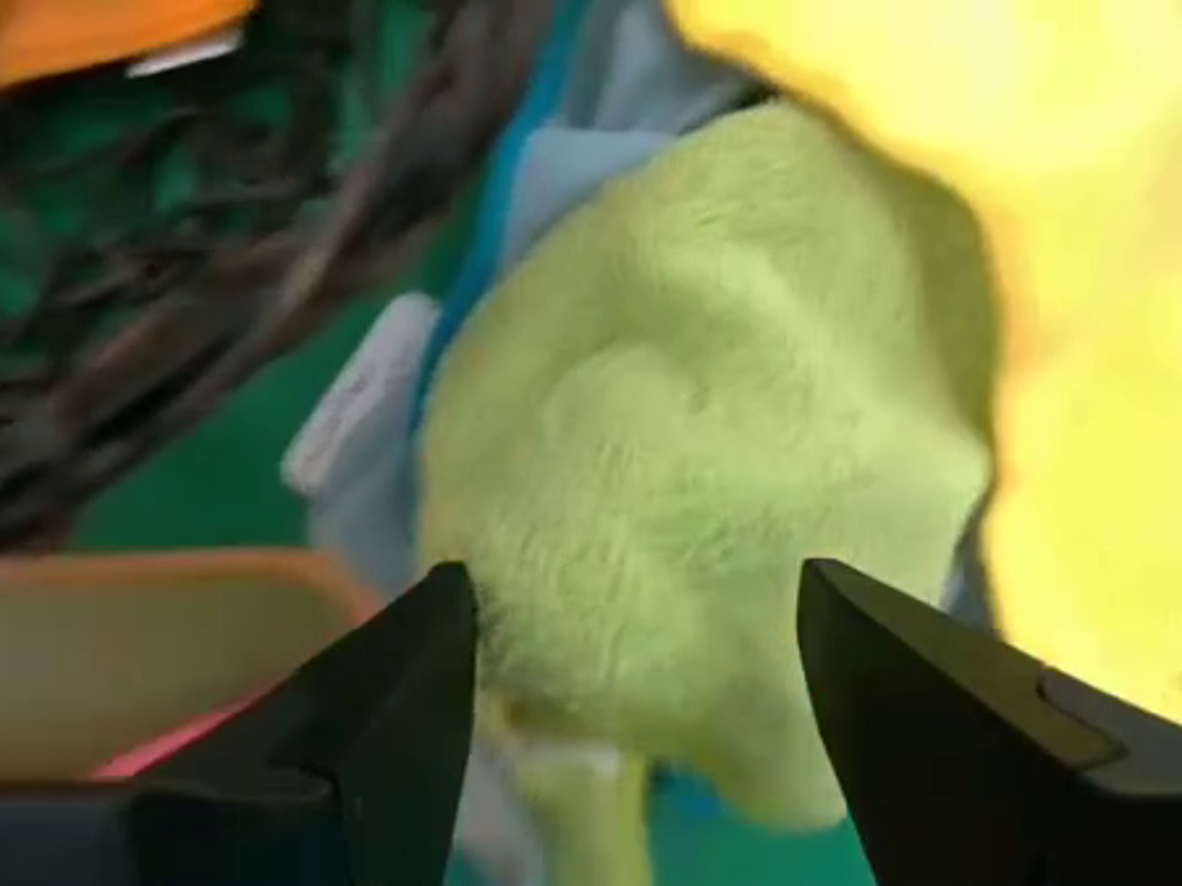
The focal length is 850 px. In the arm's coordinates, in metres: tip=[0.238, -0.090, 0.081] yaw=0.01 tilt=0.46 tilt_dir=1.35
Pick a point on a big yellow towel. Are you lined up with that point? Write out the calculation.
Big yellow towel: at (1130, 344)
Going straight down, the gripper lands at: (617, 608)
Error right in the image ≈ 0.125 m
Error up in the image ≈ 0.053 m
Image right, in the arm's axes = (cos(yaw), sin(yaw)) = (cos(0.01), sin(0.01)) = (1.000, 0.010)
Image up, in the arm's axes = (-sin(yaw), cos(yaw)) = (-0.010, 1.000)
Move = error right * image right + error up * image up = 0.125 * (1.000, 0.010) + 0.053 * (-0.010, 1.000) = (0.124, 0.054) m
New position = tip + move = (0.238, -0.090) + (0.124, 0.054) = (0.362, -0.036) m
Distance to move = sqrt(0.124^2 + 0.054^2) = 0.135 m
Lined up (within 0.02 m)? 0.135 >= 0.02, so no
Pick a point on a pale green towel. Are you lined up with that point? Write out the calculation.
Pale green towel: at (685, 446)
Going straight down, the gripper lands at: (617, 608)
Error right in the image ≈ 0.011 m
Error up in the image ≈ 0.024 m
Image right, in the arm's axes = (cos(yaw), sin(yaw)) = (cos(0.01), sin(0.01)) = (1.000, 0.010)
Image up, in the arm's axes = (-sin(yaw), cos(yaw)) = (-0.010, 1.000)
Move = error right * image right + error up * image up = 0.011 * (1.000, 0.010) + 0.024 * (-0.010, 1.000) = (0.011, 0.024) m
New position = tip + move = (0.238, -0.090) + (0.011, 0.024) = (0.249, -0.066) m
Distance to move = sqrt(0.011^2 + 0.024^2) = 0.026 m
Lined up (within 0.02 m)? 0.026 >= 0.02, so no
